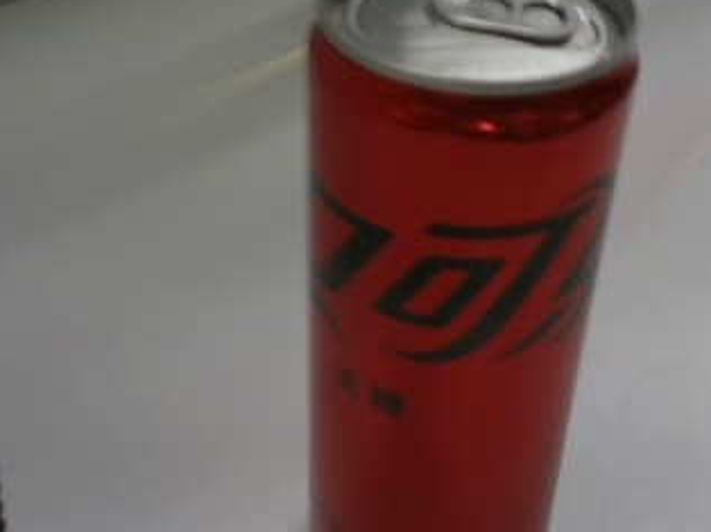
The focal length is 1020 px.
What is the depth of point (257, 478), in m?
0.248
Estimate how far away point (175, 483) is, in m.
0.247
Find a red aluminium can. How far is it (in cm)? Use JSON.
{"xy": [465, 250], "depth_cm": 16.9}
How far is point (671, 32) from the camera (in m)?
0.423
